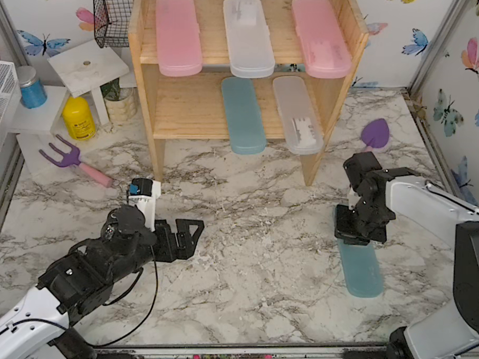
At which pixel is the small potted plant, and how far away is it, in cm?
(121, 103), 108.4 cm
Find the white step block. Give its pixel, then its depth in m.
(31, 126), 0.967 m
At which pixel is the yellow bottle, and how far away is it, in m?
(78, 120), 1.035 m
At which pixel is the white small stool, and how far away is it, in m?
(86, 67), 0.973 m
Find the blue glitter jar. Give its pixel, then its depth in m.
(33, 93), 0.962 m
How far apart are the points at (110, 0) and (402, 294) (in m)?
0.953
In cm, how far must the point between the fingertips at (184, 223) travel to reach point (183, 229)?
9.9
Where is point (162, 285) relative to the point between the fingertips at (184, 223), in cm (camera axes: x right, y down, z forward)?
-5.3, 15.5, 8.7
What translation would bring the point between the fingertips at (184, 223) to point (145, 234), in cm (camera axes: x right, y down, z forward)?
-4.8, -2.7, -18.3
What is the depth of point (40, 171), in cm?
104.7
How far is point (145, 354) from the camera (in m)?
0.779
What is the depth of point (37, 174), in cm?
104.3
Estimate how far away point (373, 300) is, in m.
0.850
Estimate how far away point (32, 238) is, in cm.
93.5
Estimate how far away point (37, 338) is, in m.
0.501
